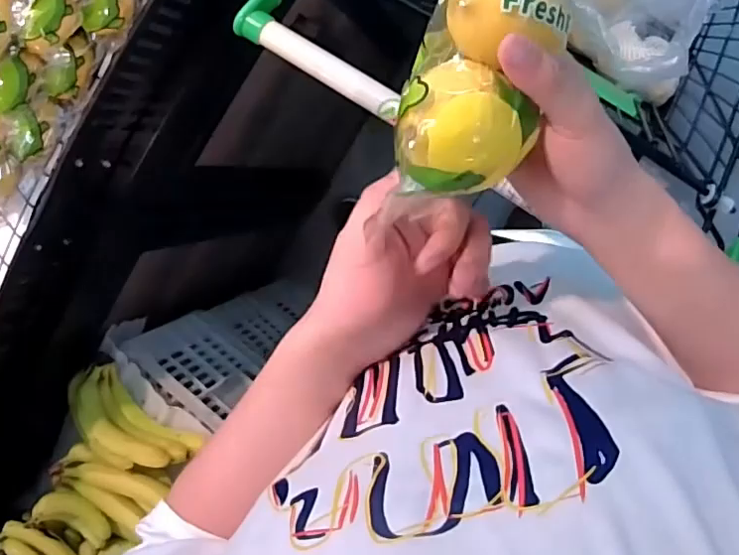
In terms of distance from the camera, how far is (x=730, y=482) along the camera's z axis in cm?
22.2

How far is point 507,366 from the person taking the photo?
0.338 meters

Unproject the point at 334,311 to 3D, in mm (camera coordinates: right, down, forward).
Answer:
(-20, 20, 351)

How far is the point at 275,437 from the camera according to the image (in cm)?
37.8

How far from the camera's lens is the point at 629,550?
0.679 ft

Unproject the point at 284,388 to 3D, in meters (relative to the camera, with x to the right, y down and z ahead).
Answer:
(-0.052, 0.070, 0.375)

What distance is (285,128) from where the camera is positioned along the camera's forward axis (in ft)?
3.137

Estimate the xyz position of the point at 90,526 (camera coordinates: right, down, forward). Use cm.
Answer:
(-43.6, 41.8, 85.3)

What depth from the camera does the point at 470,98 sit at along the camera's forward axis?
0.260 meters

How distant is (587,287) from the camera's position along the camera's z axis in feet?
1.305

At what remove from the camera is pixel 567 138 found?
0.283 meters

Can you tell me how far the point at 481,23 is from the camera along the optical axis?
0.257 metres
